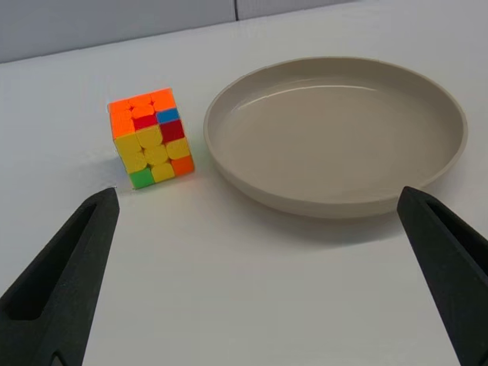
1. Is the cube seen at (151, 144)'s width bigger than 9 cm? Return a boolean.
False
